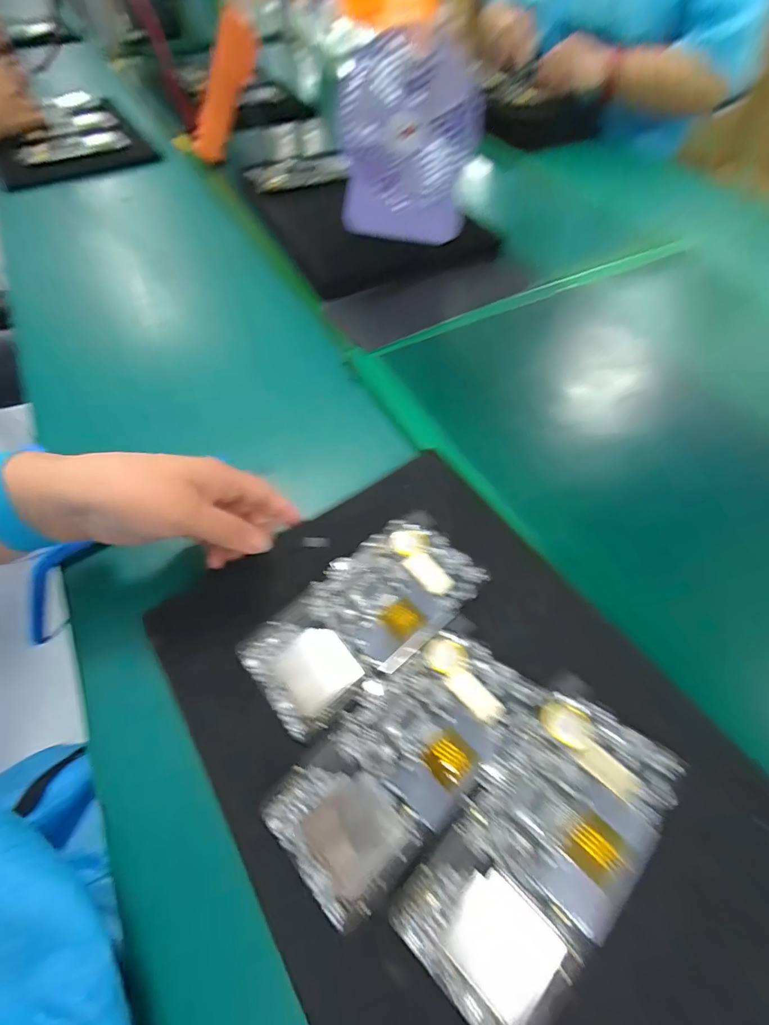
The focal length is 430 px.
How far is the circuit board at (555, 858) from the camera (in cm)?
21.4
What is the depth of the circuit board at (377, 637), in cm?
27.8
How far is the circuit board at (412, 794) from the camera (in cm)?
24.0
